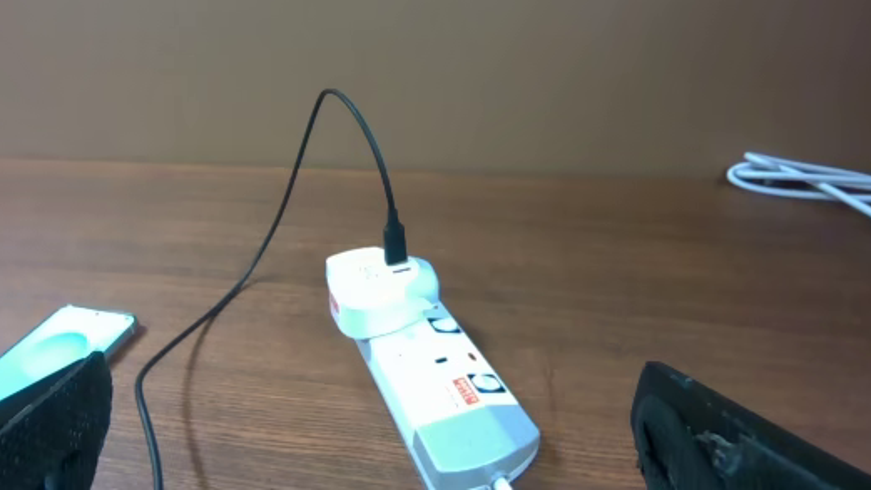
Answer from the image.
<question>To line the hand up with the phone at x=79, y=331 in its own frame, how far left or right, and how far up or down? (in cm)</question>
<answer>Left 20.8 centimetres; down 17.9 centimetres</answer>
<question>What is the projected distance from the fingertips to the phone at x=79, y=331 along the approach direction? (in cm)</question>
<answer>22.9 centimetres</answer>
